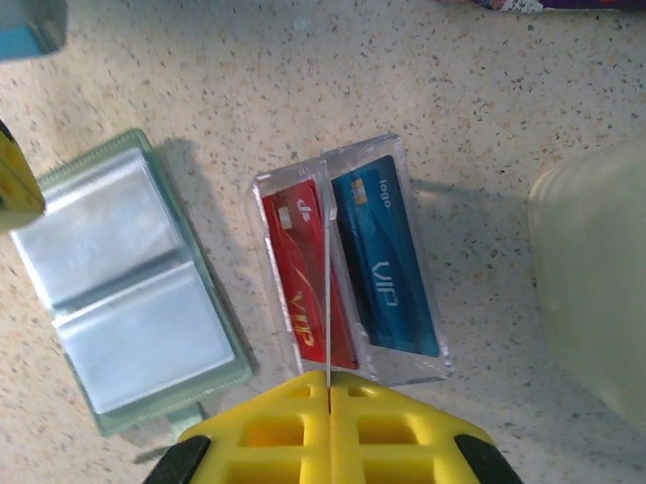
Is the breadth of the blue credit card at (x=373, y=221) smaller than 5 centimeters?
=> yes
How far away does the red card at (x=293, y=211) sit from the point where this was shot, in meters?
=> Around 0.185 meters.
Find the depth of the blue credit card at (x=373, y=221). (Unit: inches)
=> 6.5 inches from the camera.
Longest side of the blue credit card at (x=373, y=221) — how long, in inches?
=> Roughly 3.1 inches at its longest.
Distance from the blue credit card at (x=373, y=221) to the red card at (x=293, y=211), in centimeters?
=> It's about 4.1 centimeters.
